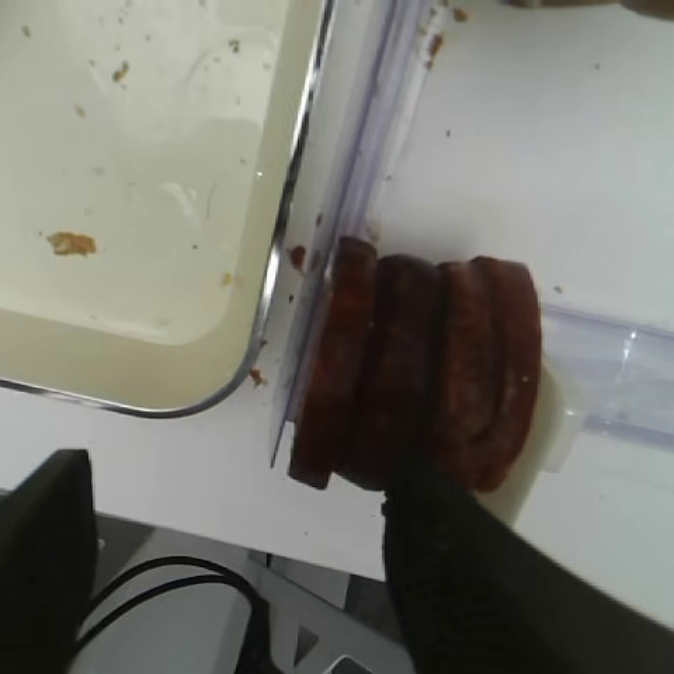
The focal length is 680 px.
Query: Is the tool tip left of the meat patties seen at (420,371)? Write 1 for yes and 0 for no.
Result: 1
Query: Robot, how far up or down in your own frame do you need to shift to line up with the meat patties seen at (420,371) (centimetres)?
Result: Up 1.2 cm.
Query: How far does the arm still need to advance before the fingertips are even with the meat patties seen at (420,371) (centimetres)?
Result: 2.7 cm.
